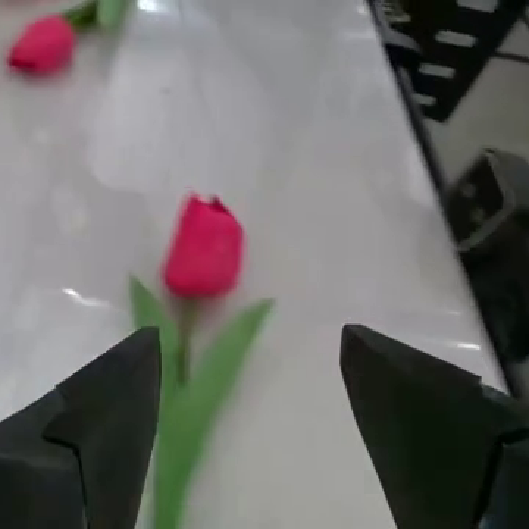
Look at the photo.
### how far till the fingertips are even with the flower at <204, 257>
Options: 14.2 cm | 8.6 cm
8.6 cm

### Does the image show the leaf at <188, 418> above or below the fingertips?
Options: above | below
below

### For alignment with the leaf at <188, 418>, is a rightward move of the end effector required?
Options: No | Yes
No

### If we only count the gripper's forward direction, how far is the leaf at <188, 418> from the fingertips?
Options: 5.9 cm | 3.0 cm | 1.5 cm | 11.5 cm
5.9 cm

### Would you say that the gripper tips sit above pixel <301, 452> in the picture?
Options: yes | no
yes

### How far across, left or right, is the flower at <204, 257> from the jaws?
left: 1.0 cm

